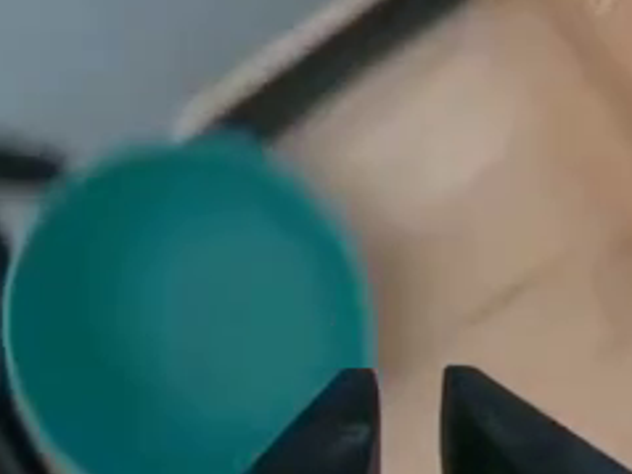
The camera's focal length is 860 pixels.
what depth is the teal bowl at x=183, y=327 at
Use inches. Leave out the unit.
15.2
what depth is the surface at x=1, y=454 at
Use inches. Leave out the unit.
16.4
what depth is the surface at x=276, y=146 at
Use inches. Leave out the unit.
15.3
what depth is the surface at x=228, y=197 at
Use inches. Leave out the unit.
14.3
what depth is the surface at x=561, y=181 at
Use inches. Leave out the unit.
14.3
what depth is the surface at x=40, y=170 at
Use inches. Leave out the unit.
16.3
